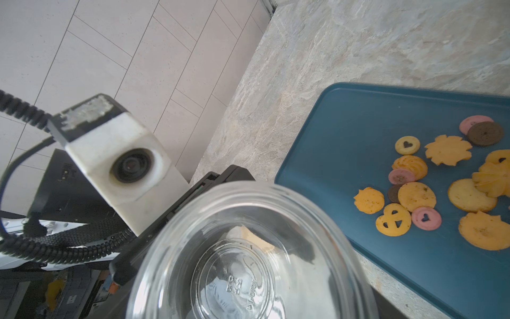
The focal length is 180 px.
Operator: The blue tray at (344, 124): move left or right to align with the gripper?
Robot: left
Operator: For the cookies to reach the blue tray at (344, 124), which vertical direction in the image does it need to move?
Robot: up
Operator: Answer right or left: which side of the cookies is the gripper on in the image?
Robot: left
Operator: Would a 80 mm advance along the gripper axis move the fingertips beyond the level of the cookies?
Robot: No
